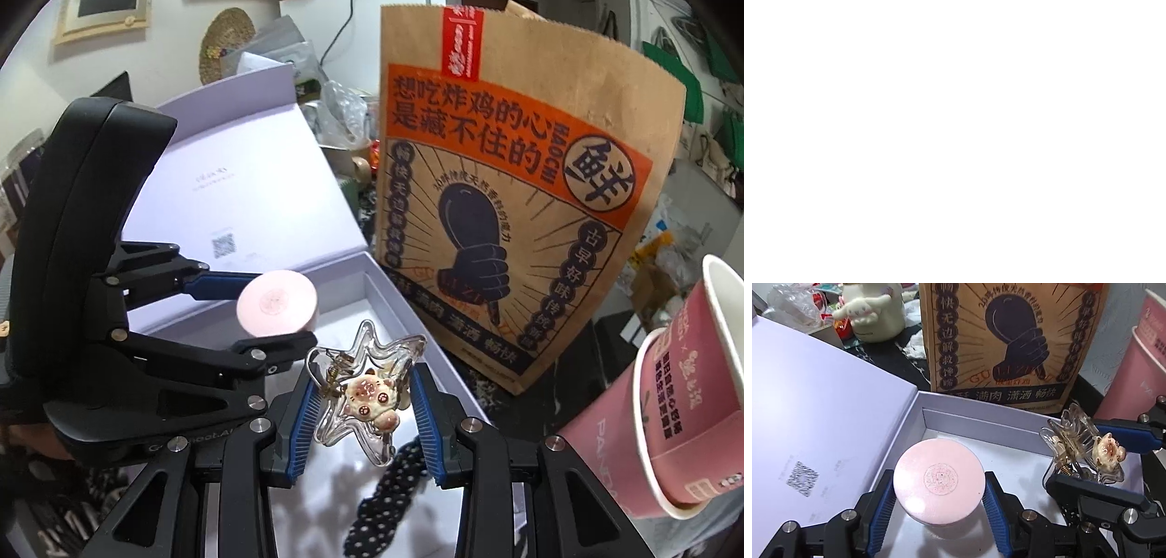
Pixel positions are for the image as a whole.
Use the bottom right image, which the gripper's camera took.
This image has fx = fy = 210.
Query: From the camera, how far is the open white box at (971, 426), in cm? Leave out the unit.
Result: 19.1
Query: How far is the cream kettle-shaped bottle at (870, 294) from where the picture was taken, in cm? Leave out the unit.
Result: 24.0
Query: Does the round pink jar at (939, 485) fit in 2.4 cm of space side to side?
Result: nope
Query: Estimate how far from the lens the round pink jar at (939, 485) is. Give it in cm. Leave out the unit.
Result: 10.2
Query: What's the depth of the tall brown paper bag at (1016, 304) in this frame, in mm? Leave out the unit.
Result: 121
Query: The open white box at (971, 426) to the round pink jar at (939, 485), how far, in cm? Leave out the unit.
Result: 9.8
